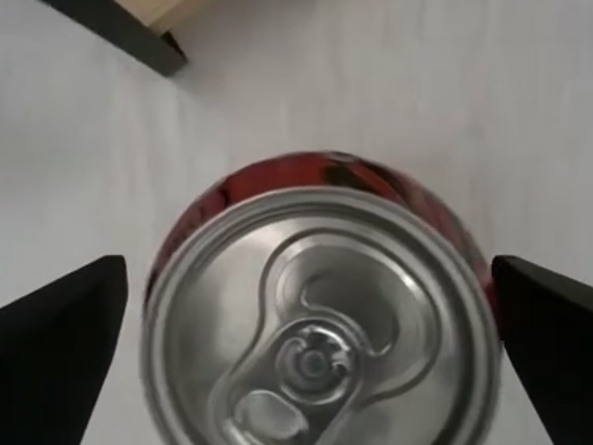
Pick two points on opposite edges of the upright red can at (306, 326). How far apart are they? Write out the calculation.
Actual span ≈ 5.7 cm
Edge pixels: (146, 326), (495, 326)
Span in the image = 495 − 146 = 349 px
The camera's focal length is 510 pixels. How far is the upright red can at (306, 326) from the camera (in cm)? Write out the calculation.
Distance = focal length × actual span ÷ span in the image = 510 × 5.7 ÷ 349 = 8.3 cm
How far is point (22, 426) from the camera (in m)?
0.07
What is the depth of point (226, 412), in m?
0.08
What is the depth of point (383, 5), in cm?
19.3
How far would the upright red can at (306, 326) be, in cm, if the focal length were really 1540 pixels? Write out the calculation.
Distance = focal length × actual span ÷ span in the image = 1540 × 5.7 ÷ 349 = 25.2 cm
